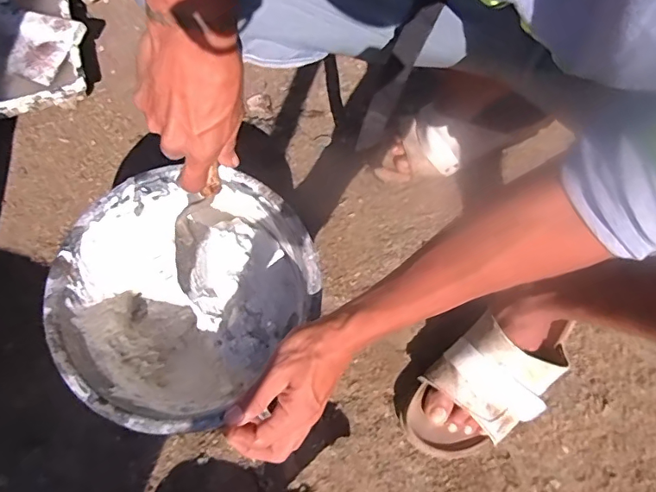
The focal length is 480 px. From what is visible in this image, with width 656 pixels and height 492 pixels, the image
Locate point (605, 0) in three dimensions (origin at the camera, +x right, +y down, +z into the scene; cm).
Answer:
(14.7, -13.0, 26.1)

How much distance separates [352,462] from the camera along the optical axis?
546 mm

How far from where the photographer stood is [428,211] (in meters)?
0.685

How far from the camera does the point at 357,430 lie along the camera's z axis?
0.561m

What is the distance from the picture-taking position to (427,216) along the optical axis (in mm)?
682

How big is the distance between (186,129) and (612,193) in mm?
279

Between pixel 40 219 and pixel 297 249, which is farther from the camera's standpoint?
pixel 40 219

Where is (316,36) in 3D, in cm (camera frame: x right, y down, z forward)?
(-1.2, -21.3, 49.1)

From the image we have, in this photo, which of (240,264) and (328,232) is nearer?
(240,264)

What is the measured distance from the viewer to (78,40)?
710 mm

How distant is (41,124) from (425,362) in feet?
2.192

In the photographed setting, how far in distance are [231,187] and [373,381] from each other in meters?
0.286

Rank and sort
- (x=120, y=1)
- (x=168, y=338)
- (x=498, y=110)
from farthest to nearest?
(x=120, y=1)
(x=498, y=110)
(x=168, y=338)

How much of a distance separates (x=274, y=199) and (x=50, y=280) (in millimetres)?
231

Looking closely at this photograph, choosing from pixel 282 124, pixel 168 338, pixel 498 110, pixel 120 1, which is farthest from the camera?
pixel 120 1

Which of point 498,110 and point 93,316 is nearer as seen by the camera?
point 93,316

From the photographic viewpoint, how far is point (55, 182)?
0.700m

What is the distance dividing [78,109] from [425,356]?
25.27 inches

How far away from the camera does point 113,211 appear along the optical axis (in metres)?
0.504

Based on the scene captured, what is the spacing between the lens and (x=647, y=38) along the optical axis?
0.245m

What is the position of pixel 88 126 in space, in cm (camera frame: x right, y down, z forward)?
(-37.4, -18.7, 73.8)

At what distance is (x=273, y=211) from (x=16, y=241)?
15.94 inches

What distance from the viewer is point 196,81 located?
31.9 cm
